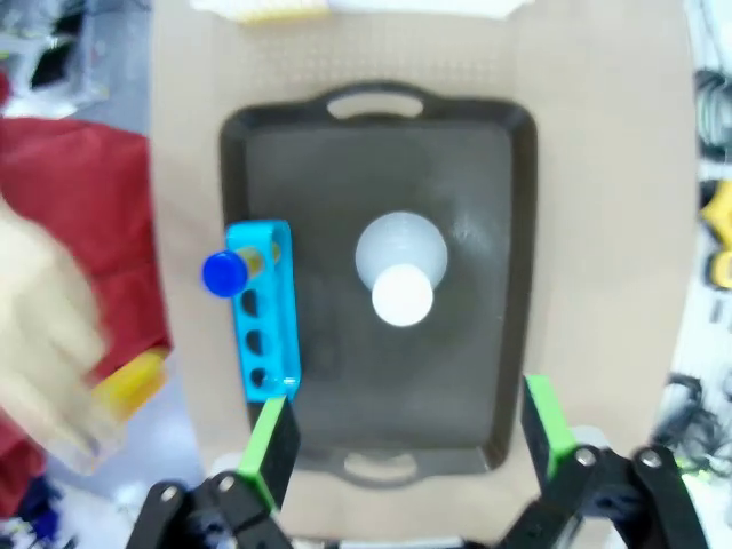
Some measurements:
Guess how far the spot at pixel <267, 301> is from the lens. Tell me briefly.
The camera is 14 inches from the spot at pixel <267, 301>.
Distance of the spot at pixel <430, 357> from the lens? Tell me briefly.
16 inches, roughly.
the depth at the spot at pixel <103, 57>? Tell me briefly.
Depth: 47 inches.
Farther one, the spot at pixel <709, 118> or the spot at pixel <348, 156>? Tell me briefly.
The spot at pixel <709, 118>, by depth.
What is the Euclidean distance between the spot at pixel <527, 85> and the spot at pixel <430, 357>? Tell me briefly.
I'd say 11 inches.
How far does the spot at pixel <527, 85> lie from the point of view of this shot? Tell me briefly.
The camera is 14 inches from the spot at pixel <527, 85>.
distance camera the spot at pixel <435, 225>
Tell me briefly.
About 15 inches from the camera.
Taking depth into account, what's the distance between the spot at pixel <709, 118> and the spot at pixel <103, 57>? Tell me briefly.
I'd say 72 inches.
